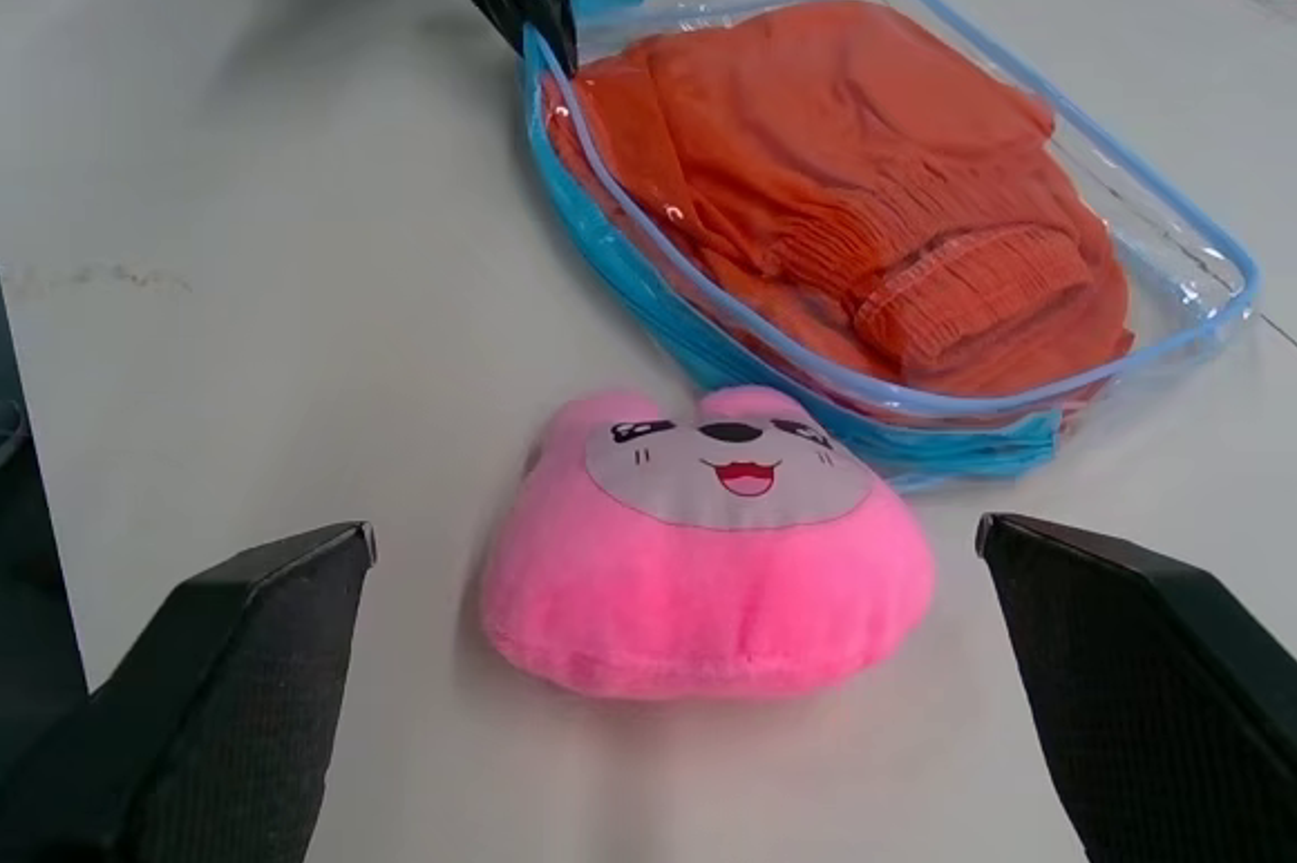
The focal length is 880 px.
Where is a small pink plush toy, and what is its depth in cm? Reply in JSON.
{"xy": [718, 551], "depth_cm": 16.8}
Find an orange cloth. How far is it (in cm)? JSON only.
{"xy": [859, 182], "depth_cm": 28.6}
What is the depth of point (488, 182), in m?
0.299
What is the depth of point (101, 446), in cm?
22.2
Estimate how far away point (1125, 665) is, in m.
0.074
